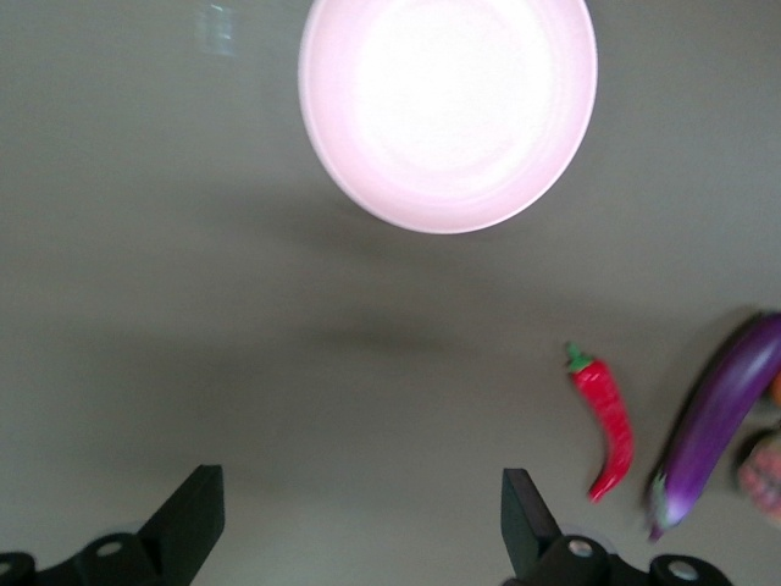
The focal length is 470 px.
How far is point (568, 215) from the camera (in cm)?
37.1
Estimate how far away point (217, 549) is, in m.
0.456
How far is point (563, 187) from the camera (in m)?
0.364
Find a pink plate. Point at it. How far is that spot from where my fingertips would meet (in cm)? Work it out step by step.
Where the fingertips would meet: at (364, 477), depth: about 16.4 cm
Pink plate: at (446, 109), depth: about 33.8 cm
Forward = object depth - fingertip depth = 33.8 - 16.4 = 17.4 cm
Right of the fingertips: about 4.7 cm
Down from the fingertips: about -19.8 cm
Distance = sqrt(forward^2 + right^2 + down^2) = sqrt(17.4^2 + 4.7^2 + (-19.8)^2) = 26.8 cm
